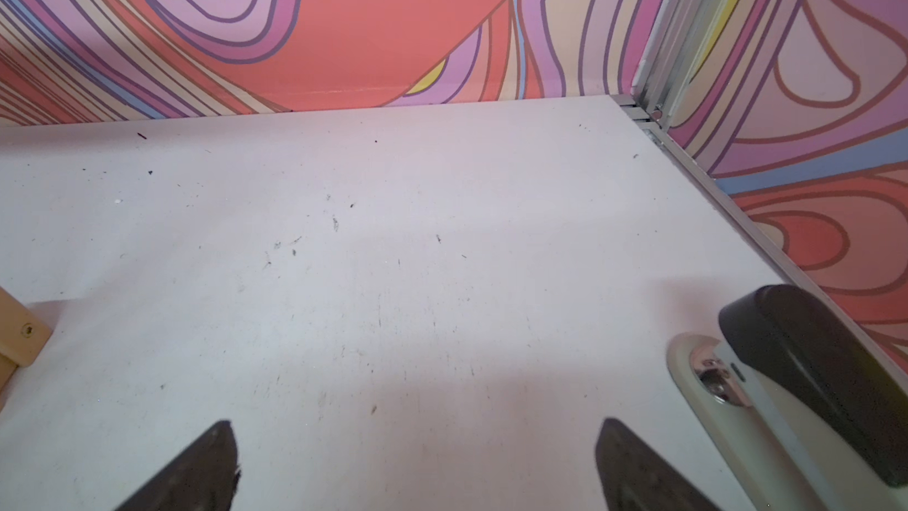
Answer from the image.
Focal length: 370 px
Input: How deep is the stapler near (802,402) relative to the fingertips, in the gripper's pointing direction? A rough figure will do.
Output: 3 cm.
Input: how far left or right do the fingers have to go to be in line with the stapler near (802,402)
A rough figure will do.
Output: Right 14 cm.
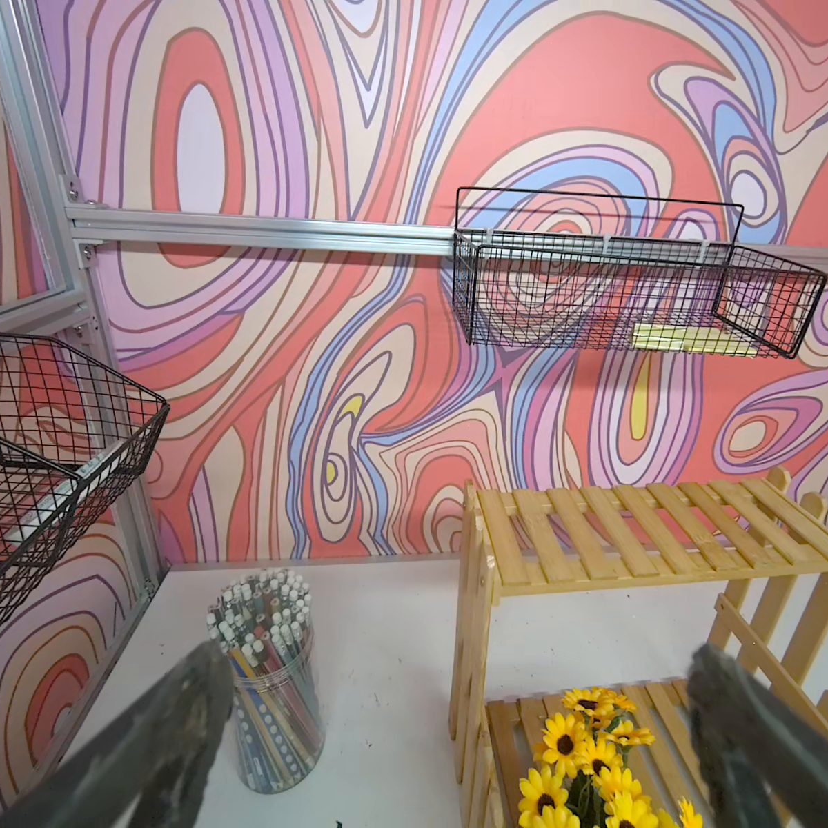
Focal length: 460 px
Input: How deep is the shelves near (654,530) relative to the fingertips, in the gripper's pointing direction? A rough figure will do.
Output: 21 cm.
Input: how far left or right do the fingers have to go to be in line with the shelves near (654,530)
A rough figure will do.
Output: Right 16 cm.
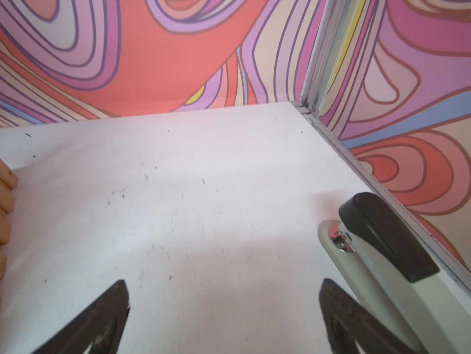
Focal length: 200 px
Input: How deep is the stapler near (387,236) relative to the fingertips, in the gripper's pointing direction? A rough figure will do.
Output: 5 cm.
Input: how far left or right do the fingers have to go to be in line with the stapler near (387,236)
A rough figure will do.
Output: Right 12 cm.
